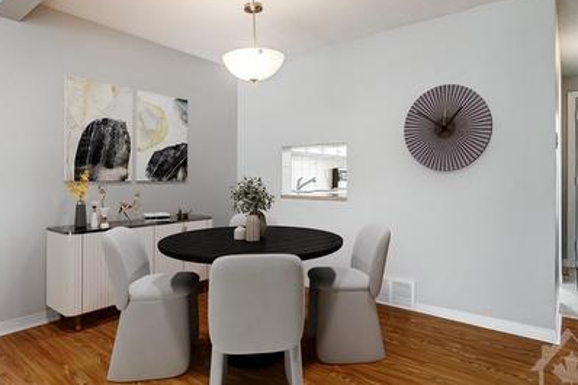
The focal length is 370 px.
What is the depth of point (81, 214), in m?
3.029
